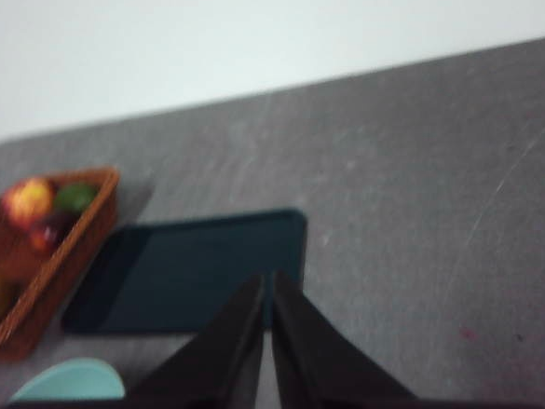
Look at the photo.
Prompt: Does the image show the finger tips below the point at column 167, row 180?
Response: yes

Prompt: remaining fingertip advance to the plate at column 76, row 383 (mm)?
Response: 170

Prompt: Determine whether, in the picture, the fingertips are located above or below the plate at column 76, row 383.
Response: above

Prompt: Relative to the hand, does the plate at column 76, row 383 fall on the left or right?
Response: left

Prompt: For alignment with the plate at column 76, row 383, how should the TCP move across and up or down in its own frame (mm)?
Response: 162 left / 217 down

